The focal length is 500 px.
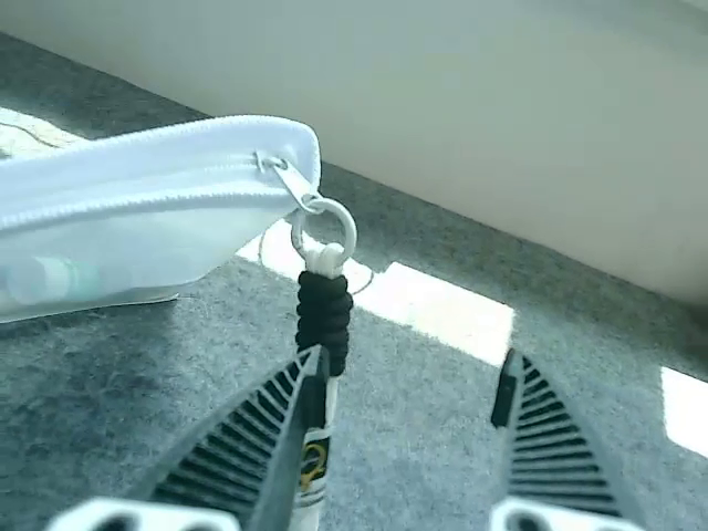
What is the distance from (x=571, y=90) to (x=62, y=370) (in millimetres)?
427

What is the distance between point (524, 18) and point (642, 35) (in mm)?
91

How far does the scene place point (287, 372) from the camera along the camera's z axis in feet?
0.379

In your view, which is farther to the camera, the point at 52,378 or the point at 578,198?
the point at 578,198

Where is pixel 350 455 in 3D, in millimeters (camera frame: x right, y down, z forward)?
(-10, 111, 293)

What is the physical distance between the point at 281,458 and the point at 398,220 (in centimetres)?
39.6

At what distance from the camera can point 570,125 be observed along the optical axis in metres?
0.445

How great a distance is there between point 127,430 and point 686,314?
519 mm

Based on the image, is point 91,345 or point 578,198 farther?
point 578,198

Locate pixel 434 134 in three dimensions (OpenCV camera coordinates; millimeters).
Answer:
(64, -125, 475)

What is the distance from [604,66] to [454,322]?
243 millimetres

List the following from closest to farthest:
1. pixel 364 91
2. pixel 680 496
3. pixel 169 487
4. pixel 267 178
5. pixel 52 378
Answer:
pixel 169 487 < pixel 267 178 < pixel 52 378 < pixel 680 496 < pixel 364 91

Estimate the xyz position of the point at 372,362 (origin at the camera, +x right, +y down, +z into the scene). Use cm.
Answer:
(0.3, 6.7, 34.7)

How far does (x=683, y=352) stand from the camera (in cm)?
46.6

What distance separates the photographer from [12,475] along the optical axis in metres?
0.234

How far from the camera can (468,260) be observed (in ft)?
1.533

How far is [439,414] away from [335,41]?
32.4cm

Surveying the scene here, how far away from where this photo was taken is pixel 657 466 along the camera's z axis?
358 millimetres

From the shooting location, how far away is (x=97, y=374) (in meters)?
0.283

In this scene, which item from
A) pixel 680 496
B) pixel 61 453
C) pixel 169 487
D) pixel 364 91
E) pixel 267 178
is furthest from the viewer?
pixel 364 91

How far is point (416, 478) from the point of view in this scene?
295 millimetres

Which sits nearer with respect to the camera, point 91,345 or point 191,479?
point 191,479

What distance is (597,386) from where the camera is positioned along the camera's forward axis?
1.304 feet
